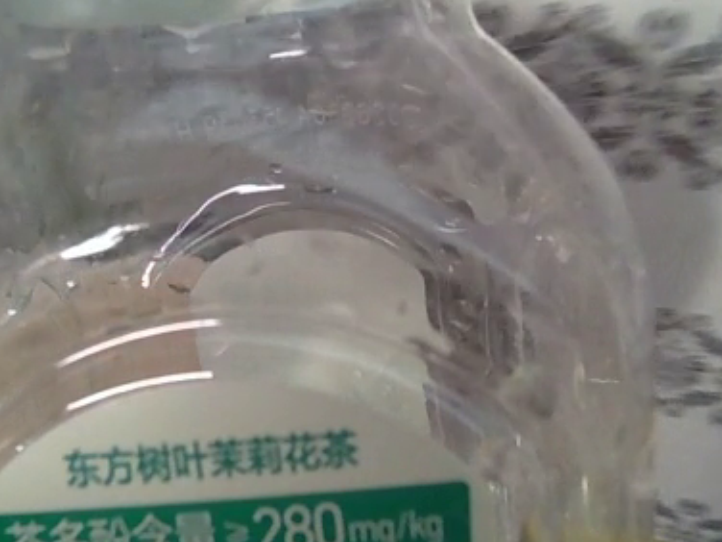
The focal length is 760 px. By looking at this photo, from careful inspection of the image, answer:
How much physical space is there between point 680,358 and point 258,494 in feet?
1.161

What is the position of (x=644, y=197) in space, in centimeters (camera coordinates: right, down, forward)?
(11.3, -3.0, 31.0)

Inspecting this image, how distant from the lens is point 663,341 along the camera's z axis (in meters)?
0.353

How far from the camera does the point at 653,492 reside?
0.420 metres

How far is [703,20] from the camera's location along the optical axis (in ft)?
0.852

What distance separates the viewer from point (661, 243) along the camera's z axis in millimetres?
321

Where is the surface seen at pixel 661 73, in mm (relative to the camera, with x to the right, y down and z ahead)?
(107, -70, 276)

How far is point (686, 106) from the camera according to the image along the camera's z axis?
0.281 metres

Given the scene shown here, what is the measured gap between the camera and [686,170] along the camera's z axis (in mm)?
297

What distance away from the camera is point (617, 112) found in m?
0.291

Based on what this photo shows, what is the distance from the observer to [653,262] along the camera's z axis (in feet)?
1.078

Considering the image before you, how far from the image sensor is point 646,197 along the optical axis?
0.310 m

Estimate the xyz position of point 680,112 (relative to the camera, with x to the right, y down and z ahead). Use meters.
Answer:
(0.116, -0.058, 0.283)
